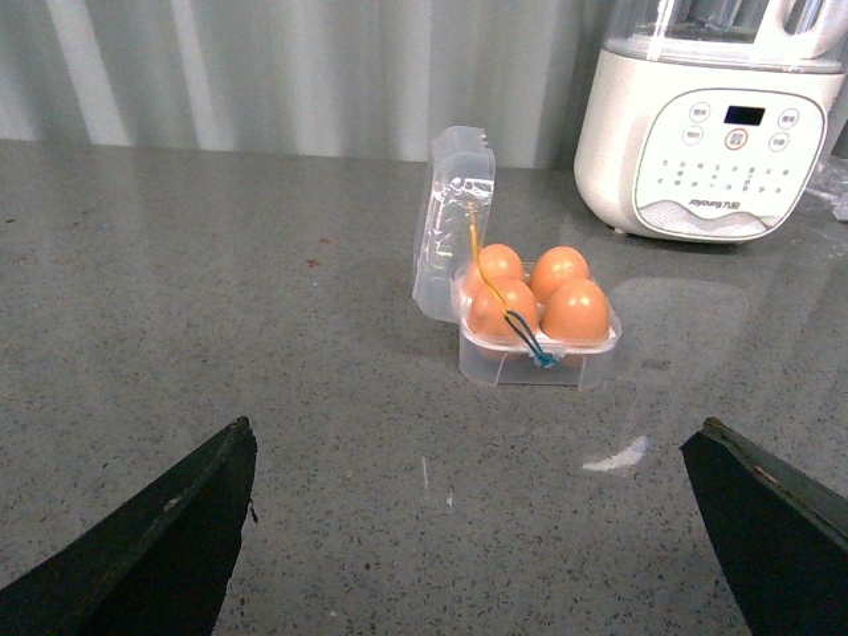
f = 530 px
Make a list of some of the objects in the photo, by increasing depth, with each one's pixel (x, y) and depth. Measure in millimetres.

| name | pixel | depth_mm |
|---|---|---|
| clear plastic egg carton | [463, 168] | 267 |
| brown egg | [578, 312] | 313 |
| brown egg | [485, 317] | 315 |
| brown egg | [497, 260] | 345 |
| brown egg | [561, 264] | 350 |
| white kitchen blender | [705, 121] | 450 |

